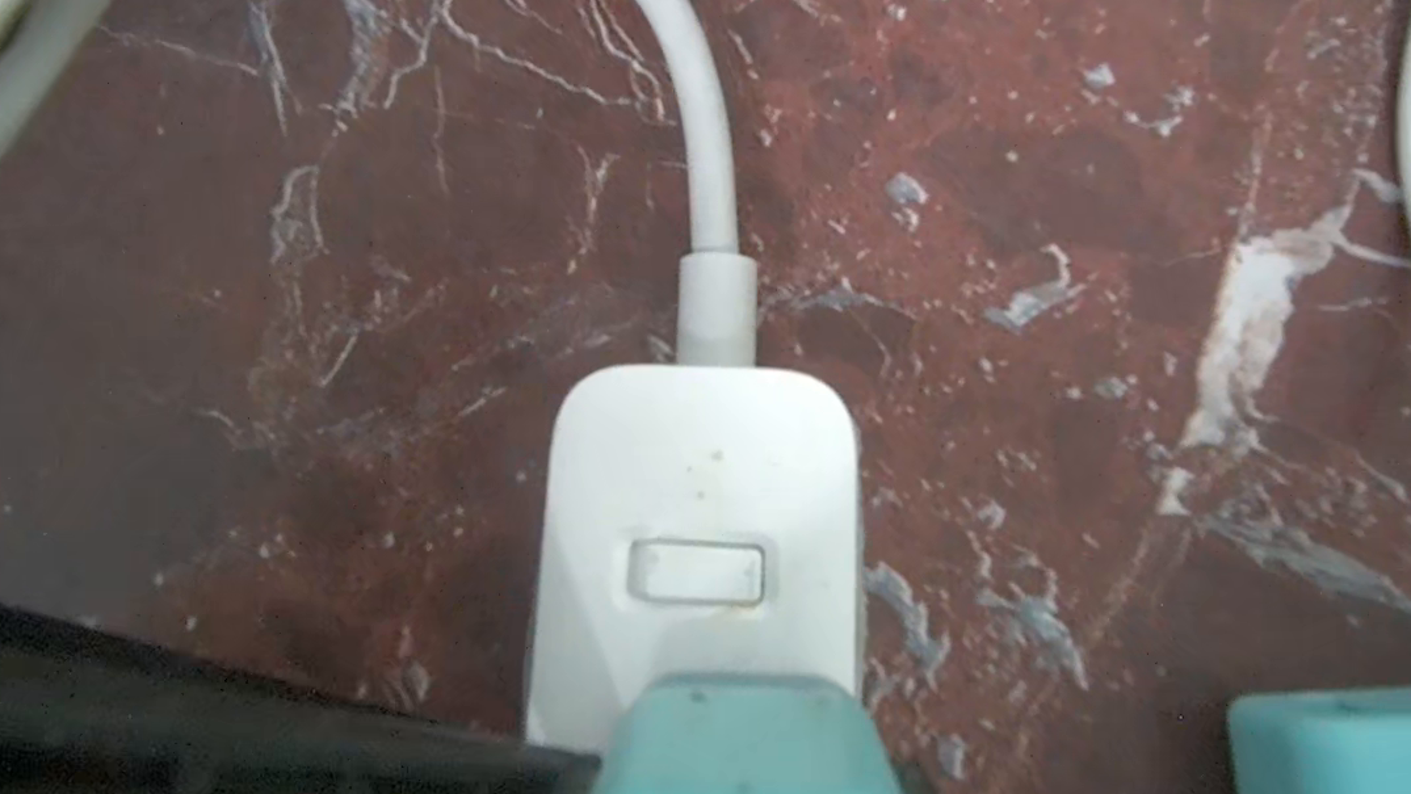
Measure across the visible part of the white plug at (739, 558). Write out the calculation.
Actual span ≈ 4.0 cm
Opposite edges: (541, 558), (860, 558)
Apparent span = 860 − 541 = 319 px
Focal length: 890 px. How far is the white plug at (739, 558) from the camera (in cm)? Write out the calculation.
Depth = focal length × actual span / apparent span = 890 × 4.0 / 319 = 11.2 cm
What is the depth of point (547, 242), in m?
0.150
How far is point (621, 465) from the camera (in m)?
0.113
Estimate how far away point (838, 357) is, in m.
0.142
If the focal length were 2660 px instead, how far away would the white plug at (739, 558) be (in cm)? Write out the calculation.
Depth = focal length × actual span / apparent span = 2660 × 4.0 / 319 = 33.4 cm
